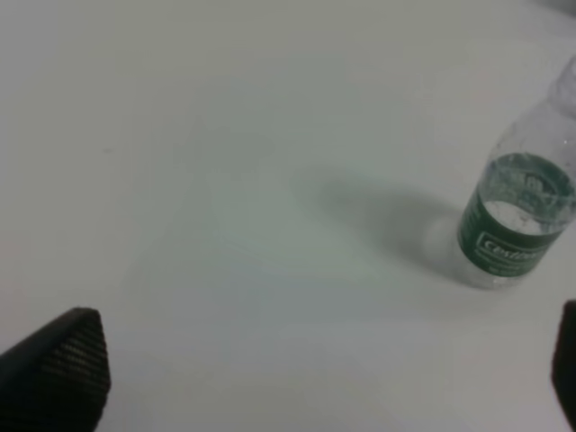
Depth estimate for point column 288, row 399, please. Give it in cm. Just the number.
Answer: 34.3
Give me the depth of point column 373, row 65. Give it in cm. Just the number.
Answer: 55.0
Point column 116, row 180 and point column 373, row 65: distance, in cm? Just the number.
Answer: 27.4
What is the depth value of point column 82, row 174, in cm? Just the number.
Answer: 46.5
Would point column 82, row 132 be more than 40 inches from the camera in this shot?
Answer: no
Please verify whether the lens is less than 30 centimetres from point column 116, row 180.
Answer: no
